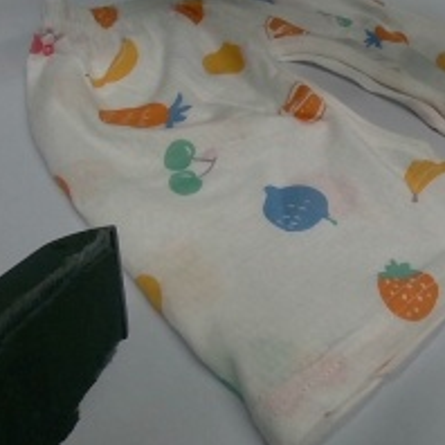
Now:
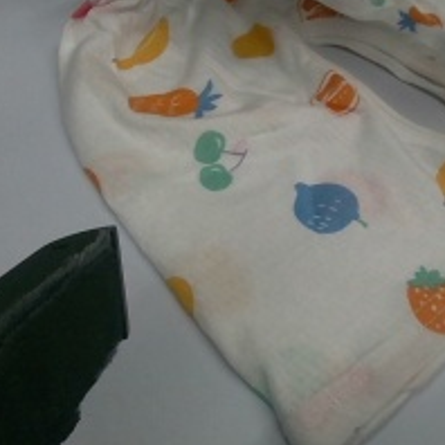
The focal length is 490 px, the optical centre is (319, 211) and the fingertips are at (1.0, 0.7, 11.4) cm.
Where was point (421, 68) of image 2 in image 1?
[387, 79]
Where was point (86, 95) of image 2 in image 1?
[56, 109]
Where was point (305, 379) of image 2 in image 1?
[274, 367]
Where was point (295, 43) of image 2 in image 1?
[264, 59]
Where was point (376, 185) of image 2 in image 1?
[344, 185]
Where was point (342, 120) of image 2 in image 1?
[310, 127]
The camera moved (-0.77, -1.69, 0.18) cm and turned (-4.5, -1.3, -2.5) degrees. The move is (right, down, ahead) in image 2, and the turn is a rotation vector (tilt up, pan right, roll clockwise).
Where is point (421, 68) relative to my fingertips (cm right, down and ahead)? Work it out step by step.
Same point in image 1: (387, 79)
Lens distortion: small
Without the rotation = (387, 79) rotated by (4.5, 1.3, 2.5) degrees = (407, 40)
Shift in y = 40 - 68 = -28 px
Pixels from centre = 40 - 211 = -171 px
Depth = (focal length * move down - pixels from centre * move ahead) / shift = (490 * (-1.69) - (-171) * 0.18) / (-28) = (-828.1 - (-30.78)) / (-28) = -797.32 / (-28) = 28.5 cm
Right of the camera = (x - centre x) * depth / focal length = (421 - 319) * 28.5 / 490 = 5.9 cm
Down from the camera = (y - centre y) * depth / focal length = (68 - 211) * 28.5 / 490 = -8.3 cm
Offset = (right, down, depth) - fingertips = (5.9, -8.3, 28.5) - (1.0, 0.7, 11.4) = (4.9, -9.0, 17.1) cm
Would the fingertips close on that exact spot? no
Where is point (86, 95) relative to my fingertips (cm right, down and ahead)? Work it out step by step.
Same point in image 1: (56, 109)
Lens distortion: small
Without the rotation = (56, 109) rotated by (4.5, 1.3, 2.5) degrees = (70, 58)
Shift in y = 58 - 95 = -37 px
Pixels from centre = 58 - 211 = -153 px
Depth = (focal length * move down - pixels from centre * move ahead) / shift = (490 * (-1.69) - (-153) * 0.18) / (-37) = (-828.1 - (-27.54)) / (-37) = -800.56 / (-37) = 21.6 cm
Right of the camera ≈ -10.4 cm
Down from the camera ≈ -5.2 cm
Offset = (right, down, depth) - fingertips = (-10.4, -5.2, 21.6) - (1.0, 0.7, 11.4) = (-11.4, -5.9, 10.2) cm
Would the fingertips close on that exact spot? no
